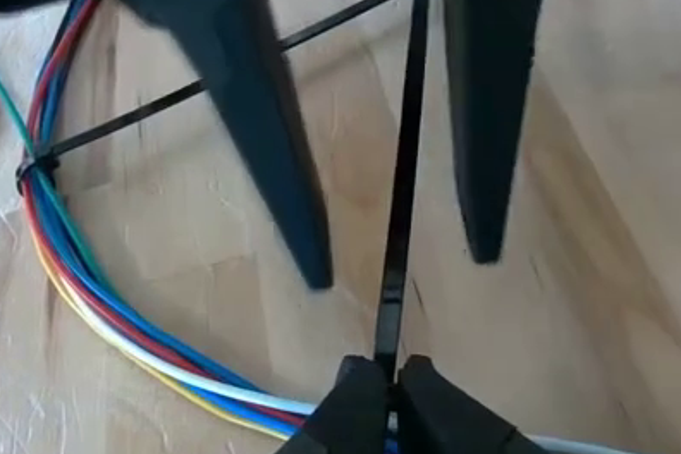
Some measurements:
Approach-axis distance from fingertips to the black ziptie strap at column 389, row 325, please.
About 2.4 cm along the axis.
